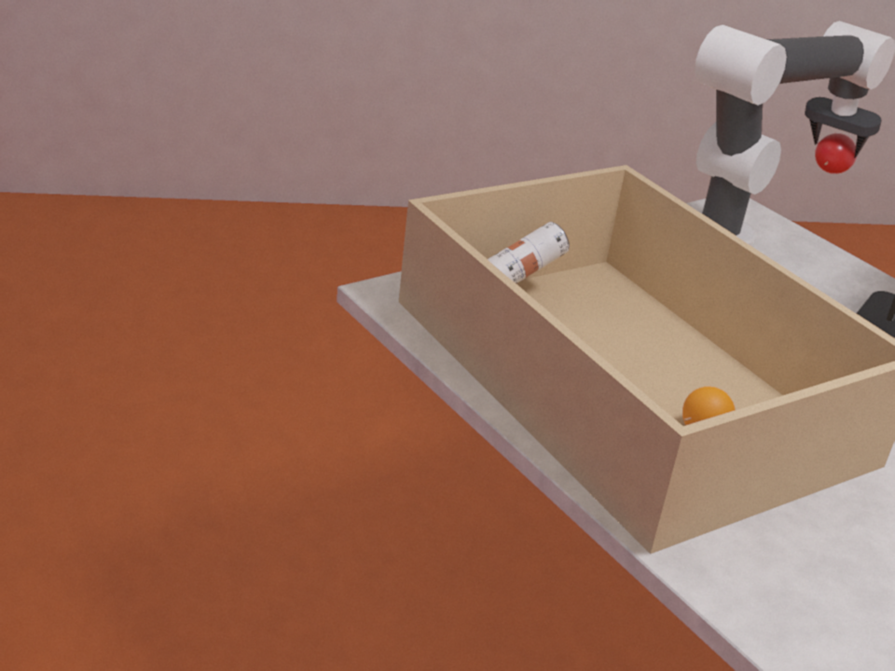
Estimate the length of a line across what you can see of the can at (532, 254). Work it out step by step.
Physical size ~ 5.2 cm
Edge pixels: (522, 238), (540, 268)
Size in pixels = sqrt((540 - 522)**2 + (268 - 238)**2) = 35 px
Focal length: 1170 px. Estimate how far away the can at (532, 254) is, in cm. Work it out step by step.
Distance from the camera = focal length * physical size / size in pixels = 1170 * 5.2 / 35 = 173.8 cm
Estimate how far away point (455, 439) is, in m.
3.03
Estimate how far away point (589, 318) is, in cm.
177.6
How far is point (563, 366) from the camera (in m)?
1.42
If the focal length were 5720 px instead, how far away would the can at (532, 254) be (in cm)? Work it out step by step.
Distance from the camera = focal length * physical size / size in pixels = 5720 * 5.2 / 35 = 849.8 cm
